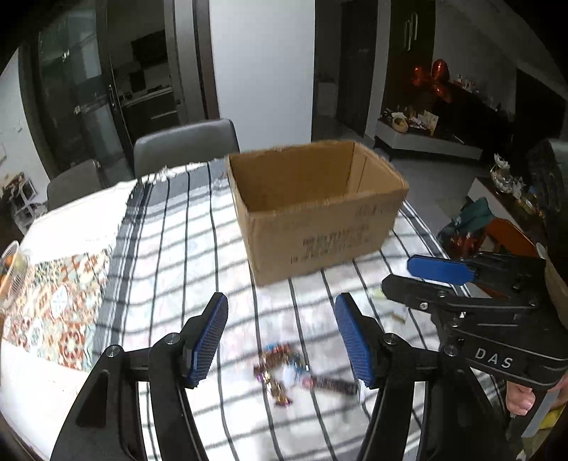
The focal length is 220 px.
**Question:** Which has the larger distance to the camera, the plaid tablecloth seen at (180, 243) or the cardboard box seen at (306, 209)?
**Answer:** plaid tablecloth

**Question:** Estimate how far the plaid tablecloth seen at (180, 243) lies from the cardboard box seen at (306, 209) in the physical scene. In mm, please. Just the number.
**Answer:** 283

